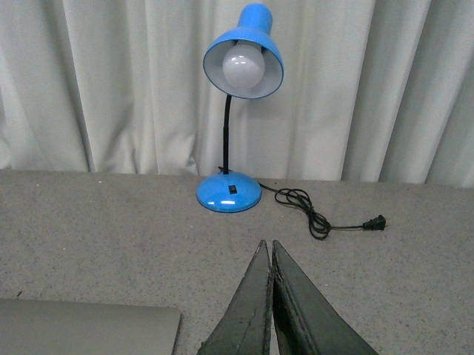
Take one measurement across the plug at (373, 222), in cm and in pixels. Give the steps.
Physical size: about 3.5 cm
Edge pixels: (366, 222), (385, 222)
Size in pixels = 385 - 366 = 19 px
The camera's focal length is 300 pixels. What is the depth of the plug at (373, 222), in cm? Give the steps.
Depth = focal length * physical size / size in pixels = 300 * 3.5 / 19 = 55.3 cm
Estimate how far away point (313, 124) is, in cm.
64.0
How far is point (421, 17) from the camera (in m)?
0.521
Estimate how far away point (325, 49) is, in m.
0.562
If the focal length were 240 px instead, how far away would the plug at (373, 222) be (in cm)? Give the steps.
Depth = focal length * physical size / size in pixels = 240 * 3.5 / 19 = 44.2 cm
